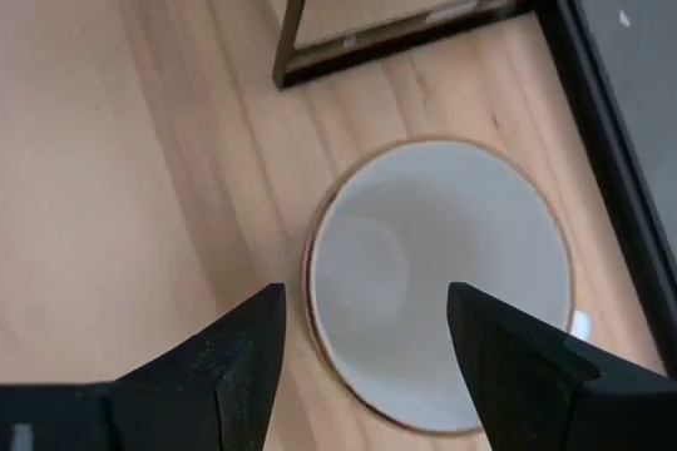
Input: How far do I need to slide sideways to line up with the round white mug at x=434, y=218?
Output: Approximately 2.2 cm to the right.
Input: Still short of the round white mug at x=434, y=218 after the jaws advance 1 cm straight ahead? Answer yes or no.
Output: yes
